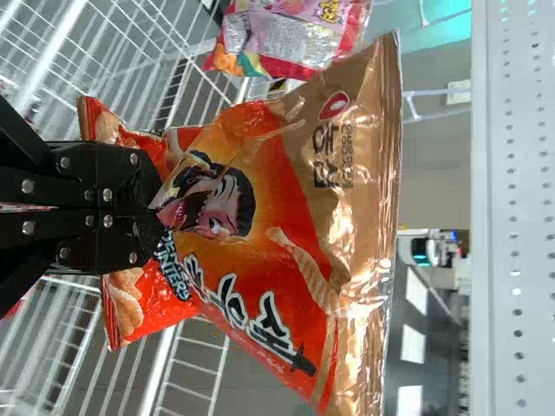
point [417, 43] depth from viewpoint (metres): 1.716
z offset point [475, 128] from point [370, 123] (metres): 0.213
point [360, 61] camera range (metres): 0.134
